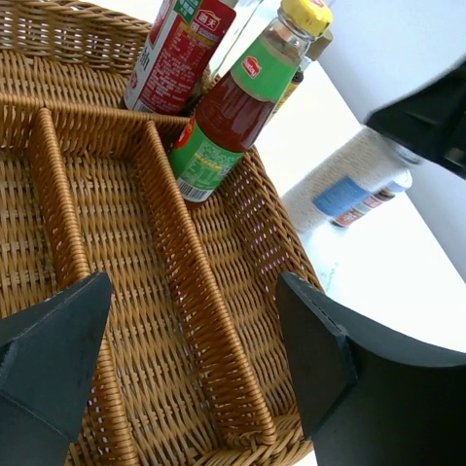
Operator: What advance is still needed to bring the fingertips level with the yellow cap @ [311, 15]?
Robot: 0.161 metres
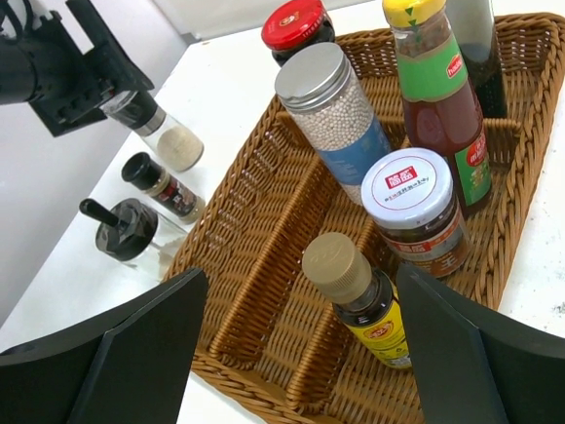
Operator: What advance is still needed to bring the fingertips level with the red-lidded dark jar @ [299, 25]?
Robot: 0.284 metres
